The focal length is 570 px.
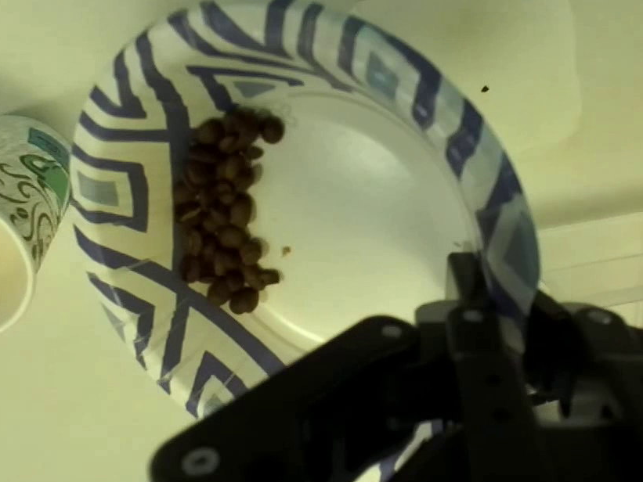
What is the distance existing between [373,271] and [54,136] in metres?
0.232

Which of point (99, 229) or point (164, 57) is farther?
point (99, 229)

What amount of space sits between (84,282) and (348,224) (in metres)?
0.272

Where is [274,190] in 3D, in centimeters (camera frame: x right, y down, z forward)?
(-1.6, -1.7, 19.8)

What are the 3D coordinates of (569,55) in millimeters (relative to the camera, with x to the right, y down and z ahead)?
(151, -113, 336)

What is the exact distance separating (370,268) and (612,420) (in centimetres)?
11.6

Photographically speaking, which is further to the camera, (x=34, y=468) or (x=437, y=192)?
(x=34, y=468)

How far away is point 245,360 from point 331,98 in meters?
0.100

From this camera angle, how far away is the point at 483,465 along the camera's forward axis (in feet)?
0.244

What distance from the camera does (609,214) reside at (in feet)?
1.296

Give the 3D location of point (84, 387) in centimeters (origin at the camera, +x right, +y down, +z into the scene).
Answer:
(-17.8, 11.1, 45.6)

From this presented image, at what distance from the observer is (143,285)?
7.88 inches

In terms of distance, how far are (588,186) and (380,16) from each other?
186 millimetres

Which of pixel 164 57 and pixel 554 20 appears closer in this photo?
pixel 164 57

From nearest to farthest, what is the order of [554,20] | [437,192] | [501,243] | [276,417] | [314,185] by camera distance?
[276,417] → [501,243] → [437,192] → [314,185] → [554,20]

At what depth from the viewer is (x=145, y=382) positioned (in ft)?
1.500

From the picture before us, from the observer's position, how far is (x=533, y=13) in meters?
0.322

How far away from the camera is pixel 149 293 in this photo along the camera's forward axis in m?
0.201

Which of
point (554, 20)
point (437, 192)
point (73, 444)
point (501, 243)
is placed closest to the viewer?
point (501, 243)

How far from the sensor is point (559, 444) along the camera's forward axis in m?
0.088

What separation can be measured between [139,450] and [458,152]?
0.454m

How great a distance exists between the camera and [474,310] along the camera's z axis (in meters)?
0.127

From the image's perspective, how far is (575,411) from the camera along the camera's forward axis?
4.06 inches
